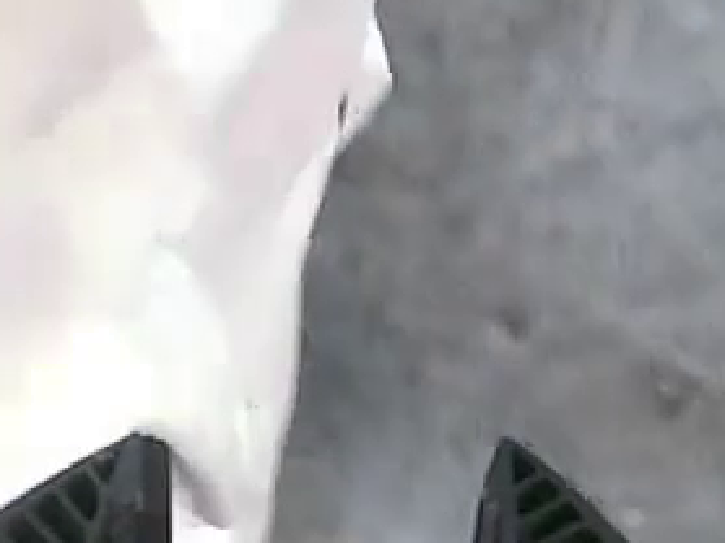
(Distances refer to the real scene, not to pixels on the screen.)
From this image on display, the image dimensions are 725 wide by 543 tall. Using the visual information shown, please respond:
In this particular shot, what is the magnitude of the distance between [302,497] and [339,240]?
4.8 cm

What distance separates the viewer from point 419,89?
0.716 feet

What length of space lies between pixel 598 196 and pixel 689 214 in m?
0.02

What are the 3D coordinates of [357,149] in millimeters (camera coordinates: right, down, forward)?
(-1, -23, 217)

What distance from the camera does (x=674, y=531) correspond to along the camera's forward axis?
0.22 metres

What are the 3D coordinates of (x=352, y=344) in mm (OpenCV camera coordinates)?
(-2, 13, 215)

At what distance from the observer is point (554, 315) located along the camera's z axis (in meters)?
0.22

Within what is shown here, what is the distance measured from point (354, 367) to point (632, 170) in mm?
63

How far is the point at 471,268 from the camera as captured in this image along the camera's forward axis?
8.57 inches

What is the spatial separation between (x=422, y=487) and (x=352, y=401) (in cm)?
2.0

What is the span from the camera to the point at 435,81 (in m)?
0.22

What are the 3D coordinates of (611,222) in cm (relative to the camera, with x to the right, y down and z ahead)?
(4.6, -0.9, 22.1)

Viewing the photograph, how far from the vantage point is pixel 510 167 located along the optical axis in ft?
0.72

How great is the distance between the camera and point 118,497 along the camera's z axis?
119 mm

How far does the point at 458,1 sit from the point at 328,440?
0.09 metres

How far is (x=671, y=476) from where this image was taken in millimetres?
220

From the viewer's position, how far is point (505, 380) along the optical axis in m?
0.22

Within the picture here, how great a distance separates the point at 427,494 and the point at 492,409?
2.0 centimetres
